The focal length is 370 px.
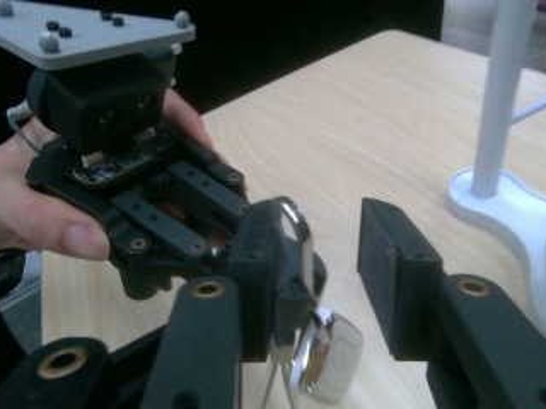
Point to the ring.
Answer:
(297, 229)

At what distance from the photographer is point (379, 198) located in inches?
13.57

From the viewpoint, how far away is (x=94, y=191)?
0.171m

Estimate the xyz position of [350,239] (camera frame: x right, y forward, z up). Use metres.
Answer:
(0.067, 0.319, -0.030)

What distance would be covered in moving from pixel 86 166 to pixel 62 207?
2.2cm

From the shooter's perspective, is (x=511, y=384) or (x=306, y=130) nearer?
(x=511, y=384)

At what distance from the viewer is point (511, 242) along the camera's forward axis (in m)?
0.272

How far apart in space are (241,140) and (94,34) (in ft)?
1.061

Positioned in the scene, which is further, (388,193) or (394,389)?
(388,193)

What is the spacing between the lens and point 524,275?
253 mm

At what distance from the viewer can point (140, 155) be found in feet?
0.604

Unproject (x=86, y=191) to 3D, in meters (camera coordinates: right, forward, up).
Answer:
(-0.084, 0.169, 0.006)

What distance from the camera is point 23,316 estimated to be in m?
1.174

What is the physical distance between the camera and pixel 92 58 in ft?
0.468

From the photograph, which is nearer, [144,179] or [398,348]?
[398,348]

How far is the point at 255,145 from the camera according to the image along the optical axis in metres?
0.457

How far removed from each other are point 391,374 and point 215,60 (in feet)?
1.745

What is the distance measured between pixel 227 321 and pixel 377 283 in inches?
1.59
